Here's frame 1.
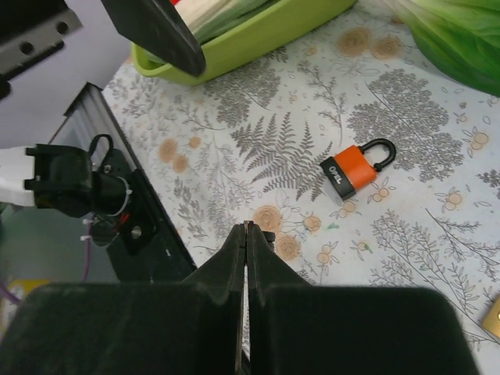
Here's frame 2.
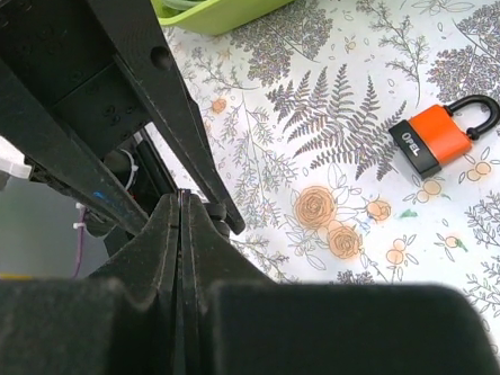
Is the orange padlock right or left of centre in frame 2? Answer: right
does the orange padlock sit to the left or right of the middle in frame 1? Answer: right
